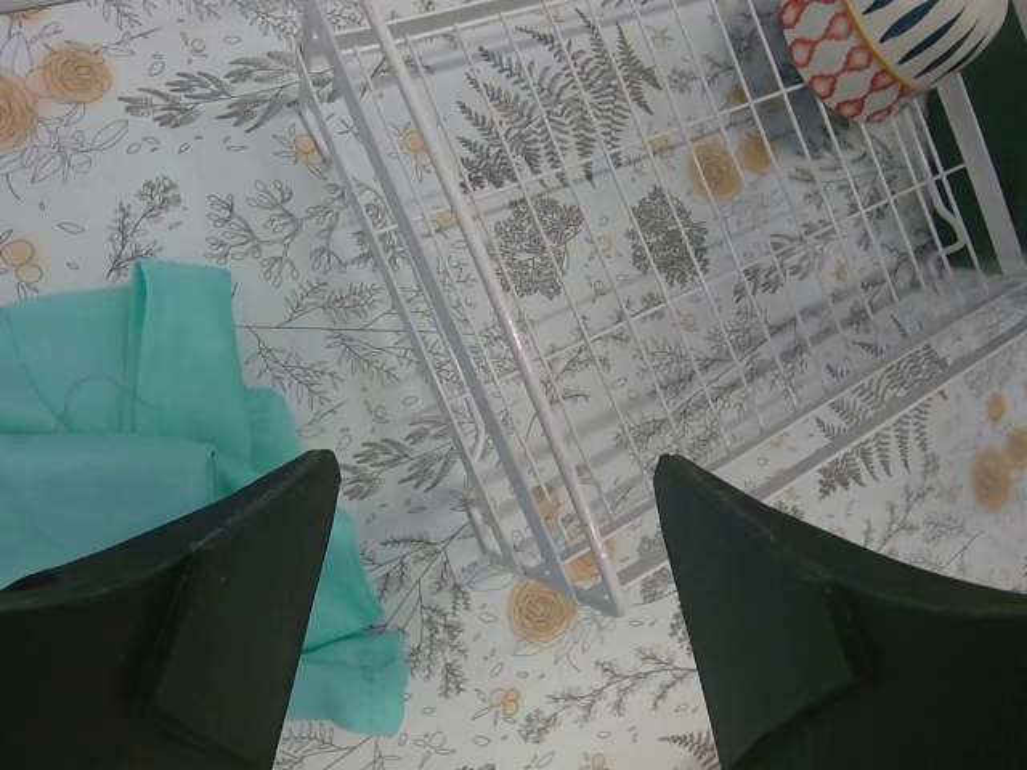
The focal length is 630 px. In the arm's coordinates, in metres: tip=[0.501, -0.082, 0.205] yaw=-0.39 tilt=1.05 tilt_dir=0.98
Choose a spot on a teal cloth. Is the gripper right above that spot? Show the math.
Teal cloth: at (133, 424)
Going straight down, the gripper lands at: (379, 470)
Offset right in the image: about -0.108 m
Offset up in the image: about 0.017 m
Image right, in the arm's axes = (cos(yaw), sin(yaw)) = (cos(-0.39), sin(-0.39)) = (0.925, -0.380)
Image up, in the arm's axes = (-sin(yaw), cos(yaw)) = (0.380, 0.925)
Move = offset right * image right + offset up * image up = -0.108 * (0.925, -0.380) + 0.017 * (0.380, 0.925) = (-0.093, 0.057) m
Target = tip + move = (0.501, -0.082) + (-0.093, 0.057) = (0.408, -0.025) m
Distance to move = sqrt((-0.093)^2 + 0.057^2) = 0.109 m
Lined up (within 0.02 m)? 0.109 >= 0.02, so no
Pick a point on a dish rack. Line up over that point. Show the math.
Dish rack: at (644, 257)
Going straight down, the gripper lands at: (379, 470)
Offset right in the image: about 0.153 m
Offset up in the image: about 0.129 m
Image right, in the arm's axes = (cos(yaw), sin(yaw)) = (cos(-0.39), sin(-0.39)) = (0.925, -0.380)
Image up, in the arm's axes = (-sin(yaw), cos(yaw)) = (0.380, 0.925)
Move = offset right * image right + offset up * image up = 0.153 * (0.925, -0.380) + 0.129 * (0.380, 0.925) = (0.191, 0.061) m
Target = tip + move = (0.501, -0.082) + (0.191, 0.061) = (0.692, -0.021) m
Distance to move = sqrt(0.191^2 + 0.061^2) = 0.201 m
Already lined up (within 0.02 m)? 0.201 >= 0.02, so no
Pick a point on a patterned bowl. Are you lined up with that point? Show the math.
Patterned bowl: at (868, 55)
Going straight down, the gripper lands at: (379, 470)
Offset right in the image: about 0.247 m
Offset up in the image: about 0.229 m
Image right, in the arm's axes = (cos(yaw), sin(yaw)) = (cos(-0.39), sin(-0.39)) = (0.925, -0.380)
Image up, in the arm's axes = (-sin(yaw), cos(yaw)) = (0.380, 0.925)
Move = offset right * image right + offset up * image up = 0.247 * (0.925, -0.380) + 0.229 * (0.380, 0.925) = (0.315, 0.118) m
Target = tip + move = (0.501, -0.082) + (0.315, 0.118) = (0.816, 0.036) m
Distance to move = sqrt(0.315^2 + 0.118^2) = 0.336 m
Lined up (within 0.02 m)? 0.336 >= 0.02, so no
